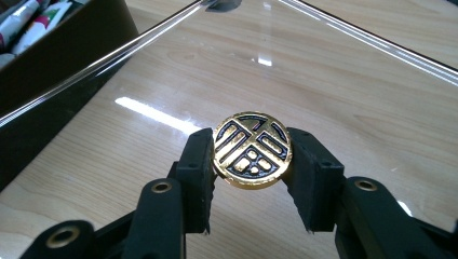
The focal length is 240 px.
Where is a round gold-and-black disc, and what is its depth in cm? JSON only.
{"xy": [252, 149], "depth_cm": 9.0}
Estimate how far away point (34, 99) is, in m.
0.164
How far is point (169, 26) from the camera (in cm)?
25.7
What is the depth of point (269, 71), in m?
0.217
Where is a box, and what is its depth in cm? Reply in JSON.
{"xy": [58, 59], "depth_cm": 17.0}
